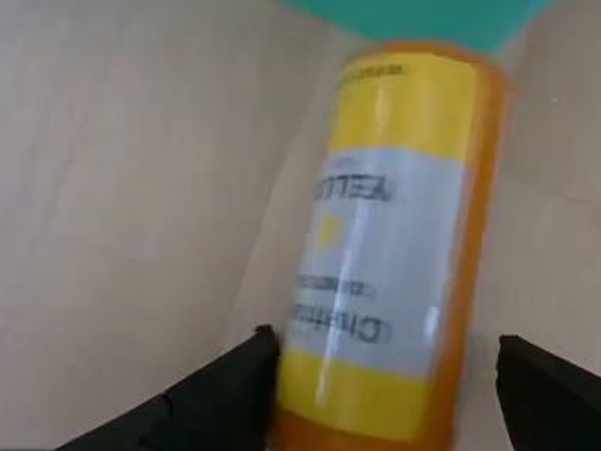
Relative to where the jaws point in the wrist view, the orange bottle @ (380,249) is 3.0 cm up.
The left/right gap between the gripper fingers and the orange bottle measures 0.3 cm to the left.
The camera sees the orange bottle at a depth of 8.2 cm.
